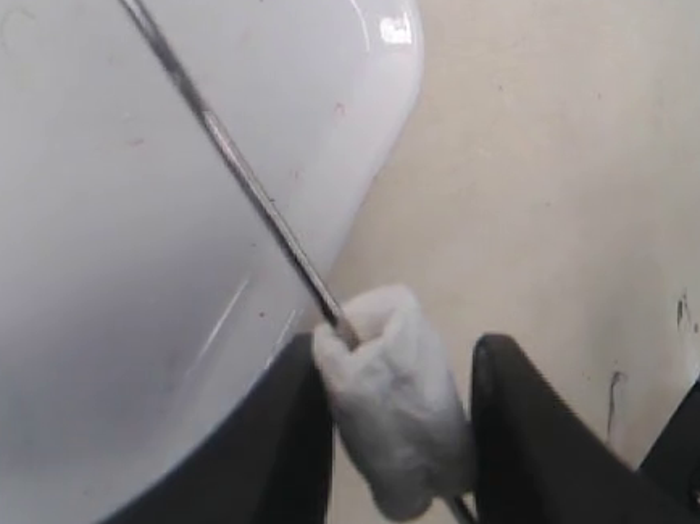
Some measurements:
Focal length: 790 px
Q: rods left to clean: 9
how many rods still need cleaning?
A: 9 rods
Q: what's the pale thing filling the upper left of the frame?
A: a glossy white tray or dish
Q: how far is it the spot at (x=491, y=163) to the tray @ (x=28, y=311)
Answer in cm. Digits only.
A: 19.0
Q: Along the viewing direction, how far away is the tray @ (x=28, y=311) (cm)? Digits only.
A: 16.5
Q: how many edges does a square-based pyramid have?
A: It has 8 edges, four around the base and four going up to the tip.
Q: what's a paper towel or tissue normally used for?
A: It's used for wiping things clean or soaking up liquid.
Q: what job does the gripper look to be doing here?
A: wiping down a thin metal rod
